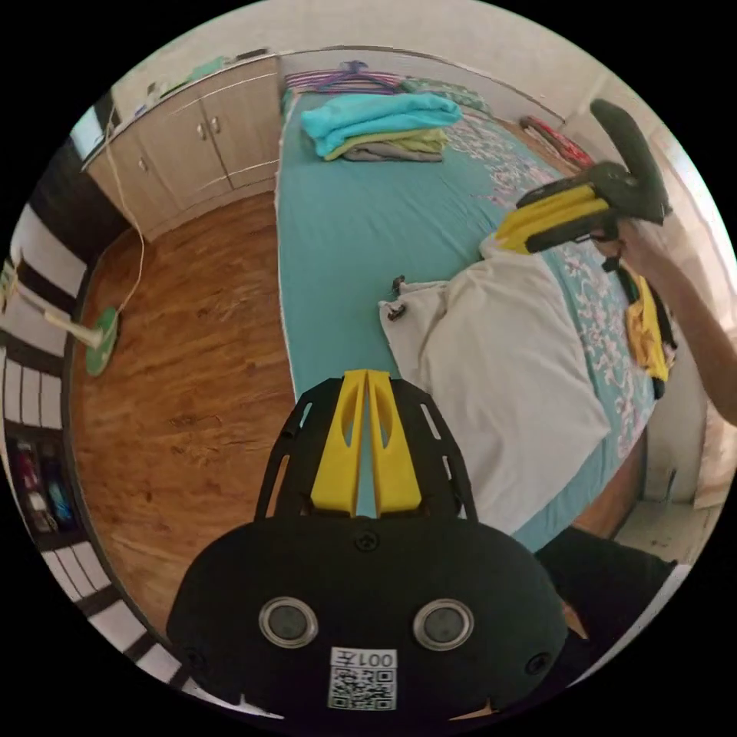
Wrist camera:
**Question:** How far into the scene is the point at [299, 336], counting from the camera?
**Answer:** 9.9 in

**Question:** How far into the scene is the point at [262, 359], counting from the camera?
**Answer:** 32.0 in

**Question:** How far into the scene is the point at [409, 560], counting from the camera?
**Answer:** 1.6 in

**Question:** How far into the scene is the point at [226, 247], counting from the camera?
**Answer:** 35.0 in

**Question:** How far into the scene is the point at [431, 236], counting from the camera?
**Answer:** 12.0 in

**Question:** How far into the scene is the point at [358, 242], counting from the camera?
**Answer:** 11.4 in

